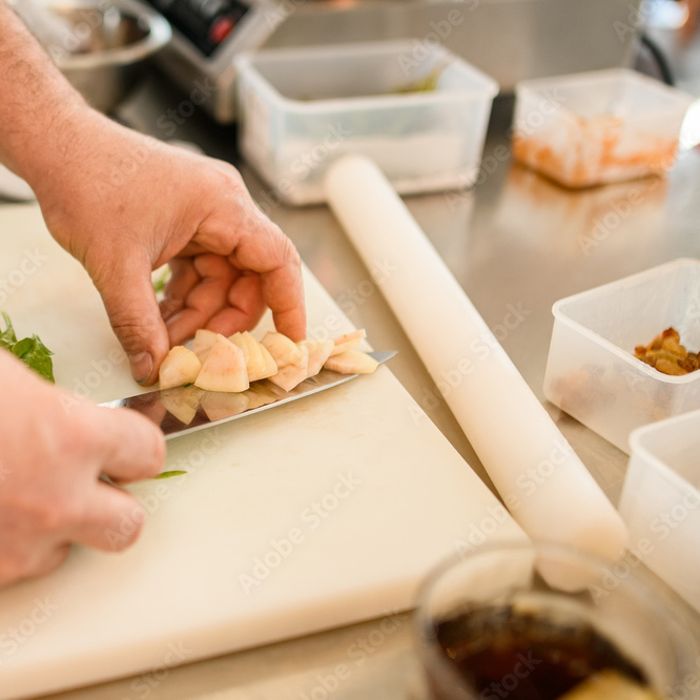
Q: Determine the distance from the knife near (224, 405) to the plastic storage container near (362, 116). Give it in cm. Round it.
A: 35 centimeters
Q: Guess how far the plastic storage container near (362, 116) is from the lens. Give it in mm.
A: 951 millimeters
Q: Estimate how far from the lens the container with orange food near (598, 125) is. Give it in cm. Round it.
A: 95 centimeters
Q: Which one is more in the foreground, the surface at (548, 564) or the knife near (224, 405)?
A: the surface at (548, 564)
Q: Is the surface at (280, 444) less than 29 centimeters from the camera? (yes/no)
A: no
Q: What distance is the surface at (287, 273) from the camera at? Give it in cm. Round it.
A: 75 centimeters
